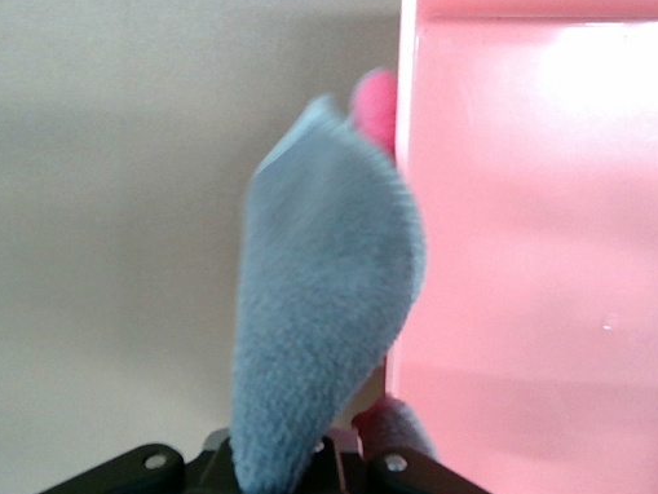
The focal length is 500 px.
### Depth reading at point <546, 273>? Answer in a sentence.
Measured from the camera, point <546, 273> is 261 millimeters away.

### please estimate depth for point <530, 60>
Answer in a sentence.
The estimated depth of point <530, 60> from the camera is 229 millimeters.

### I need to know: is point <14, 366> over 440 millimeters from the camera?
No.

